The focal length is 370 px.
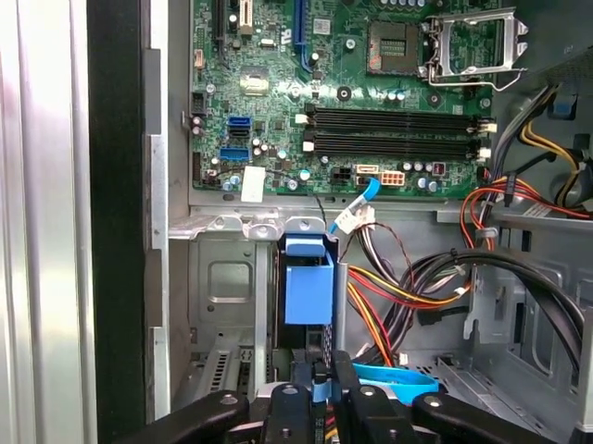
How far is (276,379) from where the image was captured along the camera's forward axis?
171 mm

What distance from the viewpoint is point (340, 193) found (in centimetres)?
31.3

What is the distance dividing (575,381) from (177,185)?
0.284 meters

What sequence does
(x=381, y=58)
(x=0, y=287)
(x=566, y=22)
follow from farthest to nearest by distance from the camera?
(x=381, y=58)
(x=566, y=22)
(x=0, y=287)

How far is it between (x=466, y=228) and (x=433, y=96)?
0.375 ft

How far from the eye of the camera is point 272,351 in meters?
0.170

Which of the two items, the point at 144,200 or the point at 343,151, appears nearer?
the point at 144,200

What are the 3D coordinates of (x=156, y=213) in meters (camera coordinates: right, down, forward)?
(-0.056, -0.005, 0.146)

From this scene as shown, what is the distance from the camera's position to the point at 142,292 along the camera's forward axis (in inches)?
5.61

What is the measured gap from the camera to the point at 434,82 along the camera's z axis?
0.302 m

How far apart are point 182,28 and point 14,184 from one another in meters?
0.184

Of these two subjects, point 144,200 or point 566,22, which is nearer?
point 144,200

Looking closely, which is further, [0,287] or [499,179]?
[499,179]

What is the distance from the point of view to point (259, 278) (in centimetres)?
16.5

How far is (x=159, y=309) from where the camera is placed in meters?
0.150

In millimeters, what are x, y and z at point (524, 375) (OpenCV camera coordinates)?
(167, 109, 265)

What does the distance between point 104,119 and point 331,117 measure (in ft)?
0.635

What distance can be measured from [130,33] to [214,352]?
9.77 inches

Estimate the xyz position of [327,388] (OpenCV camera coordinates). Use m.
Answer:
(0.013, 0.066, 0.148)

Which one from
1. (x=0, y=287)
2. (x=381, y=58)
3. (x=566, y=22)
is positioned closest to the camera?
(x=0, y=287)

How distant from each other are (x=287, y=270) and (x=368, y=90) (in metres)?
0.200

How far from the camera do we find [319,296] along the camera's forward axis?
165 millimetres

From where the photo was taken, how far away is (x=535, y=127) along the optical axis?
0.322 meters
